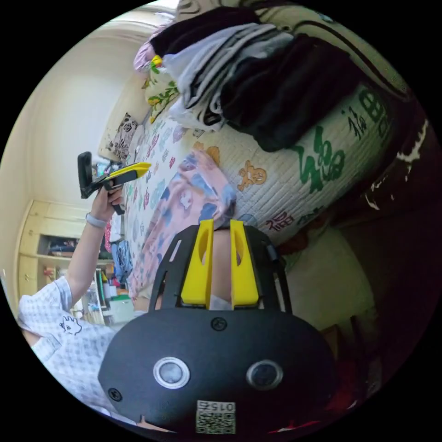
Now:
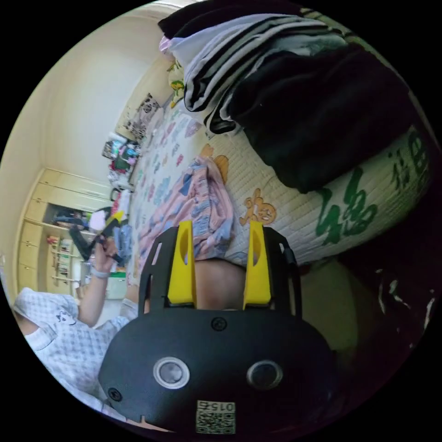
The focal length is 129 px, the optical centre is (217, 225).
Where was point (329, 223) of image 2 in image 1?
[309, 170]
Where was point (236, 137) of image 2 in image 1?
[221, 130]
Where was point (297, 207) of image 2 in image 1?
[281, 164]
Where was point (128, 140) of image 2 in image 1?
[112, 161]
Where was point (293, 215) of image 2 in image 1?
[279, 171]
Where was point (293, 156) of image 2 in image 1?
[268, 125]
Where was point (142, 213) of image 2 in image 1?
[139, 223]
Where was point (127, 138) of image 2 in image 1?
[111, 160]
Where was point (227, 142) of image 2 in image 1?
[215, 136]
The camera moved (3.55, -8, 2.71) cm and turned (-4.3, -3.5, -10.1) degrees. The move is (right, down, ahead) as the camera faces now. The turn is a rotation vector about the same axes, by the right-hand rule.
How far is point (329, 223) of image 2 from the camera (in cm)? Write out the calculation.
Match in image 1: (309, 170)
Lens distortion: too large to triangulate
Depth by eye ~ 14.5 cm
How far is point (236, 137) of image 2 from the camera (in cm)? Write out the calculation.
Match in image 1: (221, 130)
Lens distortion: too large to triangulate
Depth by eye ~ 26.6 cm
